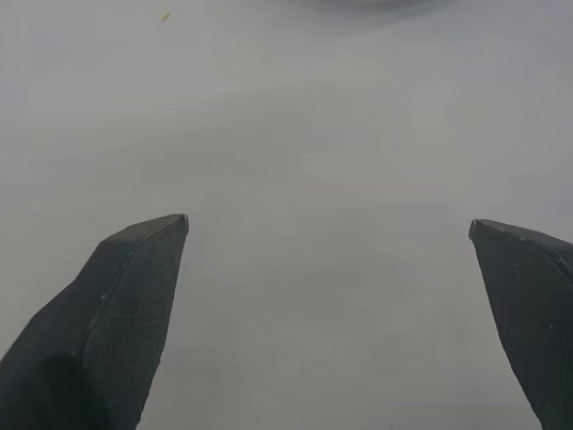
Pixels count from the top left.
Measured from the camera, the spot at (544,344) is 7.1 centimeters away.
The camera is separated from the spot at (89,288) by 6.5 centimeters.
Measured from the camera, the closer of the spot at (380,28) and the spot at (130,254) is the spot at (130,254).
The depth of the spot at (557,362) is 6.7 centimeters.
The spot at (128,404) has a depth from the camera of 6.8 centimeters.
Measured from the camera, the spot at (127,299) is 6.8 centimeters away.
